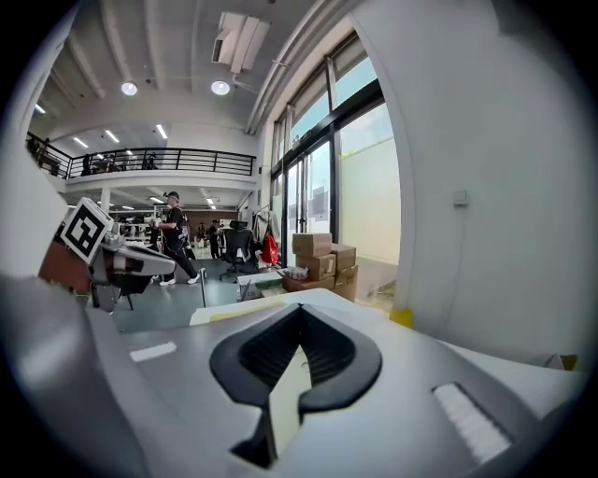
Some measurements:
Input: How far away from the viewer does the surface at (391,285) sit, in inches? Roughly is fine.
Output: The camera sees the surface at (391,285) at a depth of 45 inches.
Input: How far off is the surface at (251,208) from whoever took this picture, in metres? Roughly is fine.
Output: The surface at (251,208) lies at roughly 4.95 metres from the camera.
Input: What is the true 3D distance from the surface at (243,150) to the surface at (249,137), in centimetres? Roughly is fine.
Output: The 3D distance between the surface at (243,150) and the surface at (249,137) comes to 63 centimetres.
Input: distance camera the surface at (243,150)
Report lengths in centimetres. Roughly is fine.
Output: The z-distance from the camera to the surface at (243,150) is 448 centimetres.
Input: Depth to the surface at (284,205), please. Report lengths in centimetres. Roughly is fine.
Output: The surface at (284,205) appears at a camera distance of 306 centimetres.
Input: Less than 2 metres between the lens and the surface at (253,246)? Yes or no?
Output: no
